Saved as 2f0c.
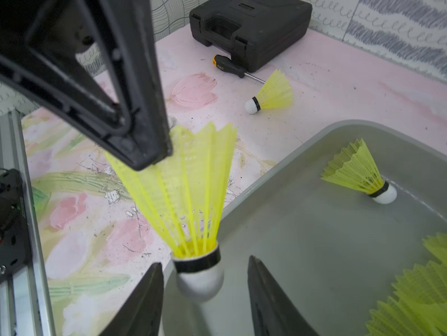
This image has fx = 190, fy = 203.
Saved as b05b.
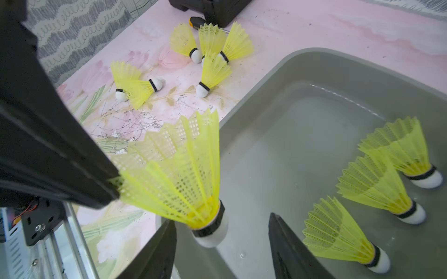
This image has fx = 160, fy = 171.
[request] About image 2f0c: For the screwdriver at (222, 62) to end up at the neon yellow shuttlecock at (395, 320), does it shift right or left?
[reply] right
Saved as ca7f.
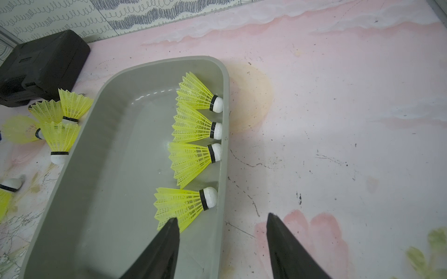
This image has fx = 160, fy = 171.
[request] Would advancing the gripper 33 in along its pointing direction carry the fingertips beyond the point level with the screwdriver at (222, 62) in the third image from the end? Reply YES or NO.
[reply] YES
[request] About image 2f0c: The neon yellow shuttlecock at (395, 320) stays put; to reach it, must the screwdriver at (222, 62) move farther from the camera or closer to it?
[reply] closer
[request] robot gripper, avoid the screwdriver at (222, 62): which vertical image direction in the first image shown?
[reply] down
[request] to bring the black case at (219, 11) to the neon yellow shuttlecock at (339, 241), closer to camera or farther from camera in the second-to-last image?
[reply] closer
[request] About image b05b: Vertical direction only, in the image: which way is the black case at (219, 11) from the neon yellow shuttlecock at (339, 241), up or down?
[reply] up
